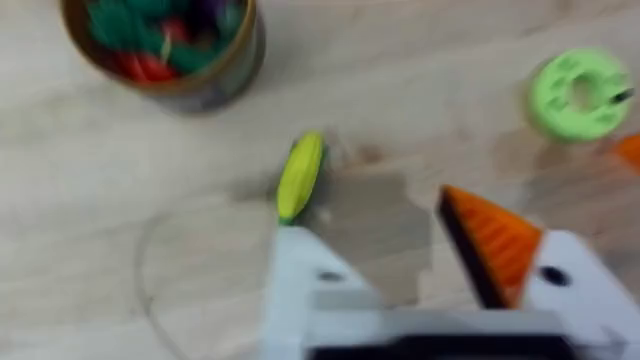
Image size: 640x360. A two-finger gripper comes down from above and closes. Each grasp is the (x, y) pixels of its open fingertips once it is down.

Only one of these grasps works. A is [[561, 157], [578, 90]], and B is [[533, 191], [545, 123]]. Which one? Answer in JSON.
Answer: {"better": "A", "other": "finger_hits_object"}

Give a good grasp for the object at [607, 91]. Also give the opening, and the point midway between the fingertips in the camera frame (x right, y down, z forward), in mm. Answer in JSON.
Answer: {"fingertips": [[573, 100], [592, 148]], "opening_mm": 52, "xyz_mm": [266, -59, 364]}

